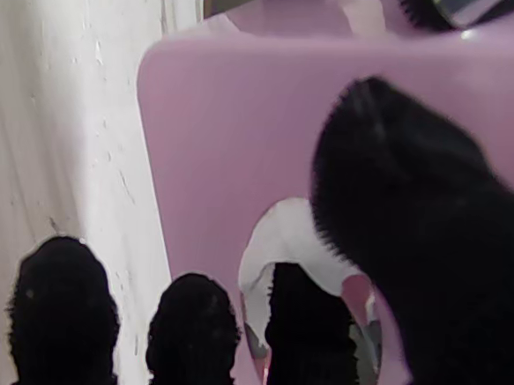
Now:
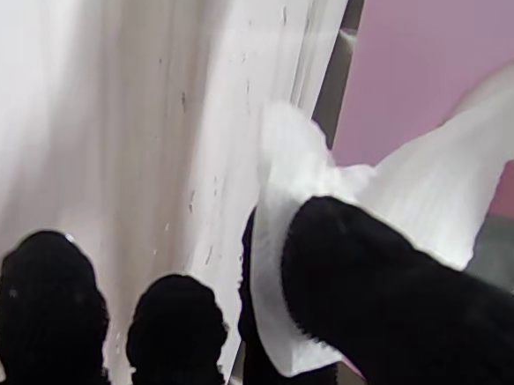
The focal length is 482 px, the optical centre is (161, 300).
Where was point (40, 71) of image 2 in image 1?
out of view
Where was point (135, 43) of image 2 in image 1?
out of view
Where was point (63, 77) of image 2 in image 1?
out of view
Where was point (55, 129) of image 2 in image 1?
out of view
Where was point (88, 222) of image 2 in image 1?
out of view
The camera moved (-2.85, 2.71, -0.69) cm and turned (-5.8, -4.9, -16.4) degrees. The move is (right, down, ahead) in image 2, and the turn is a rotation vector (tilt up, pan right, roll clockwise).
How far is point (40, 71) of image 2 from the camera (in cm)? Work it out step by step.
Match in image 1: out of view, so can't triangulate
Depth by eye ≈ 14.6 cm
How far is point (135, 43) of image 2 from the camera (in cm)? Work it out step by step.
Match in image 1: out of view, so can't triangulate
Depth by eye ≈ 18.5 cm
